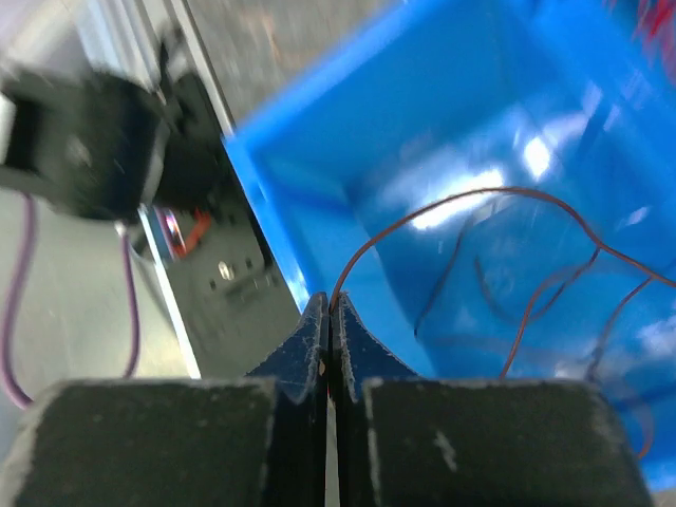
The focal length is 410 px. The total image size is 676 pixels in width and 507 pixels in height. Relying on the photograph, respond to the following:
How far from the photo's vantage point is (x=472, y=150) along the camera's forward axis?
263 millimetres

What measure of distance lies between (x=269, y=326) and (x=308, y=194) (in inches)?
5.07

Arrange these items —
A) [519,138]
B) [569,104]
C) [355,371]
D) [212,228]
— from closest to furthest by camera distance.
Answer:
[355,371], [569,104], [519,138], [212,228]

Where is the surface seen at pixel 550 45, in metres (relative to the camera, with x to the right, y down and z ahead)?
(0.078, -0.076, 0.149)

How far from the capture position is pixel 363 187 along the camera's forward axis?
11.52 inches

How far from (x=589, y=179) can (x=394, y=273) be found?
0.13m

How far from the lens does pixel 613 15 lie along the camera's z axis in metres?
0.14

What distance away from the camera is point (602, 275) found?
0.23 m

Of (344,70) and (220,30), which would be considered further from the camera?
(220,30)

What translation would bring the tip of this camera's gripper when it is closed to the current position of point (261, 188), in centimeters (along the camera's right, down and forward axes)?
(-3.4, -5.0, 5.1)

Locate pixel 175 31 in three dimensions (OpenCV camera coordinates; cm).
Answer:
(-14.9, -20.8, 38.1)

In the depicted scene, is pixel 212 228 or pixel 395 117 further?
pixel 212 228

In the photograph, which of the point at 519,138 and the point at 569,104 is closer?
the point at 569,104

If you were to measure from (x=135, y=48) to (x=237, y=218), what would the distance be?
219 mm

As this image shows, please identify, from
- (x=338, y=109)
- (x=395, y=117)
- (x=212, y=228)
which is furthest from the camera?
(x=212, y=228)

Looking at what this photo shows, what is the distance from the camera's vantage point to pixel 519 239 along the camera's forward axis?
0.25m

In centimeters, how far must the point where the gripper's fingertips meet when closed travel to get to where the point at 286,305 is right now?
17.4

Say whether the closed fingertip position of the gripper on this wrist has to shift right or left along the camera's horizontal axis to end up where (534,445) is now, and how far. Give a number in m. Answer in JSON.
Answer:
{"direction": "right", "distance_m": 0.017}

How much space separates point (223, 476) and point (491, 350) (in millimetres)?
251

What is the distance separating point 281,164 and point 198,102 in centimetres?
18.1

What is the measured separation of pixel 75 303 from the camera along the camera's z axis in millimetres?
426

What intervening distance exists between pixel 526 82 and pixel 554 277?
111 mm

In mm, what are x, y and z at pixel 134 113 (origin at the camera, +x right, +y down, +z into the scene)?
(-115, -80, 234)

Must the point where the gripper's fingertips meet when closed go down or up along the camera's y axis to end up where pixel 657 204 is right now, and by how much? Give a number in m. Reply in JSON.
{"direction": "up", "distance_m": 0.035}

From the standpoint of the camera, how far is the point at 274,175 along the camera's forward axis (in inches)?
8.44

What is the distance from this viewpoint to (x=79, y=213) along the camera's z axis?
0.748ft

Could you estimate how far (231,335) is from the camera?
33.7 centimetres
